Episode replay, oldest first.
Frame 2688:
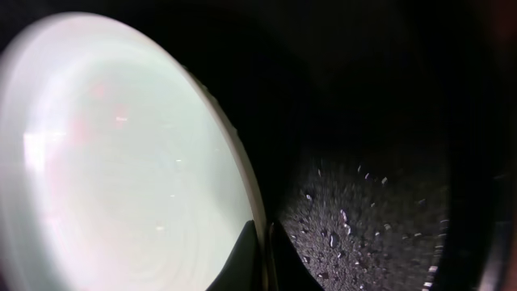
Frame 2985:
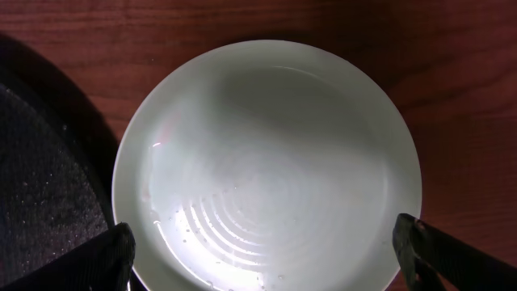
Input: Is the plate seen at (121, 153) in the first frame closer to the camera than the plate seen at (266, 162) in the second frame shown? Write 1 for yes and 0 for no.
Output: 1
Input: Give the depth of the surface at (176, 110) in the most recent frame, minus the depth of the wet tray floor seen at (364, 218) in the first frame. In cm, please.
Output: 4.0
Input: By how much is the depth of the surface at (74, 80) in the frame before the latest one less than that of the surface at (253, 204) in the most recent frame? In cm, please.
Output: 3.4
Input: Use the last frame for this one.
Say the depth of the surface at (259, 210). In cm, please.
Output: 18.5
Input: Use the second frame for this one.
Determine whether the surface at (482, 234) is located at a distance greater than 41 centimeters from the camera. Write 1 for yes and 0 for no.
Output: 0
